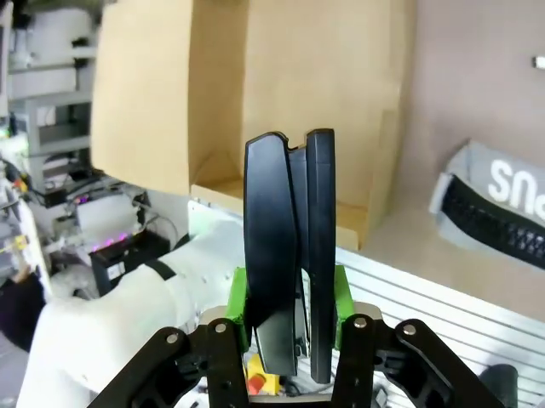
| distance from the spot at x=79, y=345 to the spot at x=151, y=163 (cm) | 23.6 |
| distance from the spot at x=438, y=53 to the spot at x=402, y=91 (cm) | 7.7 |
| distance from the spot at x=480, y=140 to the spot at x=469, y=246 (cm) | 10.0 |
